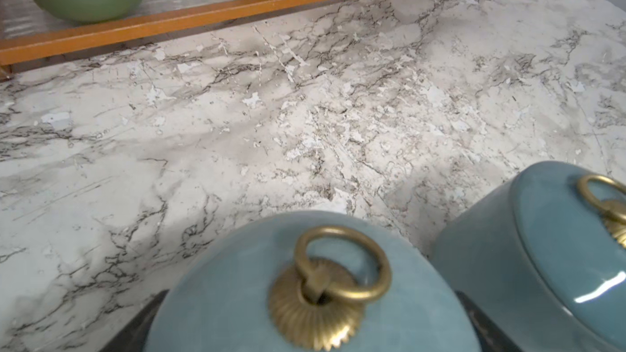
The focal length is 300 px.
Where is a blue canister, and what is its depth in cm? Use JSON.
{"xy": [311, 305], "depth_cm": 6.6}
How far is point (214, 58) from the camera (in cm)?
24.5
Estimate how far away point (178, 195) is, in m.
0.177
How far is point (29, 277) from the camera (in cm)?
14.1
